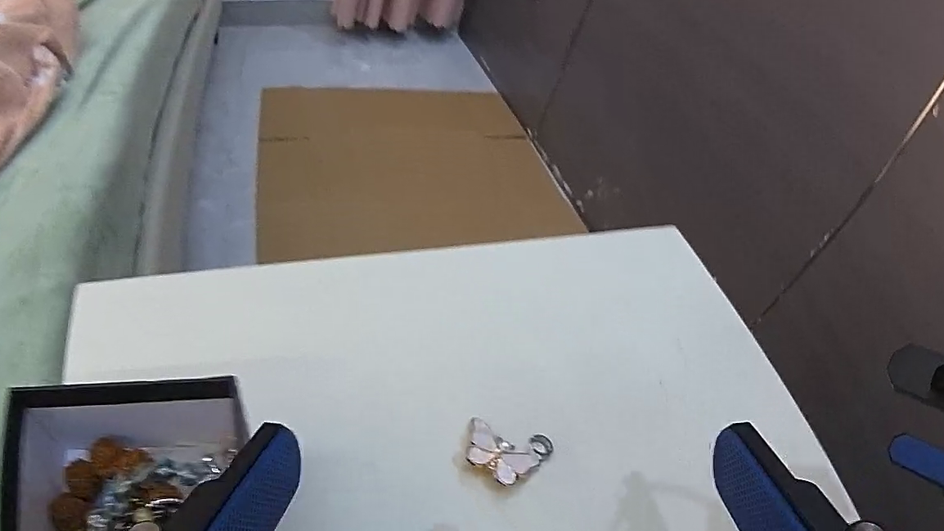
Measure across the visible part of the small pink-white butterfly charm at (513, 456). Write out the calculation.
True span ≈ 3.7 cm
Opposite edges: (468, 445), (540, 464)
Apparent span = sqrt((540 - 468)^2 + (464 - 445)^2) = 74 px
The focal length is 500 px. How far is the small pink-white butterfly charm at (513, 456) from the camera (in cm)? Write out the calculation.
Depth = focal length * true span / apparent span = 500 * 3.7 / 74 = 25.0 cm
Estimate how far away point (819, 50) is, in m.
0.552
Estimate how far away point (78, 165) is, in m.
0.278
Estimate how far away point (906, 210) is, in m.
0.476
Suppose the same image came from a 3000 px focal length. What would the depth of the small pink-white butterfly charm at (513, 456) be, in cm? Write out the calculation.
Depth = focal length * true span / apparent span = 3000 * 3.7 / 74 = 150.0 cm
